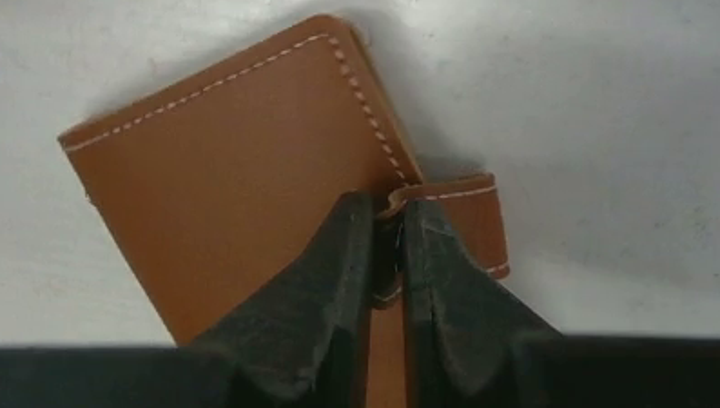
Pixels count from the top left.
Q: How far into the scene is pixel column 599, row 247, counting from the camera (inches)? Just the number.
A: 6.7
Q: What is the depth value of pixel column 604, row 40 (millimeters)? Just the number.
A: 150
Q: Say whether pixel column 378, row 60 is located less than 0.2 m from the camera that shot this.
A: yes
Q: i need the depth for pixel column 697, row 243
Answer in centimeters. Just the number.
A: 16.5
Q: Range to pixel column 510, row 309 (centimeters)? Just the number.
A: 9.0
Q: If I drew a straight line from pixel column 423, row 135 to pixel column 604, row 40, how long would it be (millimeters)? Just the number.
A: 43
